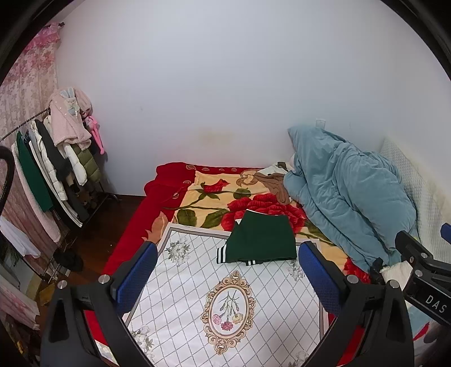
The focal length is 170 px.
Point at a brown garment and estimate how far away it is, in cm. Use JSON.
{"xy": [275, 183], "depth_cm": 117.2}
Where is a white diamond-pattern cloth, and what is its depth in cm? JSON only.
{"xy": [225, 296], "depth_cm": 62.1}
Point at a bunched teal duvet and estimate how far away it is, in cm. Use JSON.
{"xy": [347, 192], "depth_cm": 76.8}
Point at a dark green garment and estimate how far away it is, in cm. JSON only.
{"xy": [261, 238], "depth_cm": 82.0}
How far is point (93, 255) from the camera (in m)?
1.166
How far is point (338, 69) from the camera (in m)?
0.825
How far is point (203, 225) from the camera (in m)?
0.944
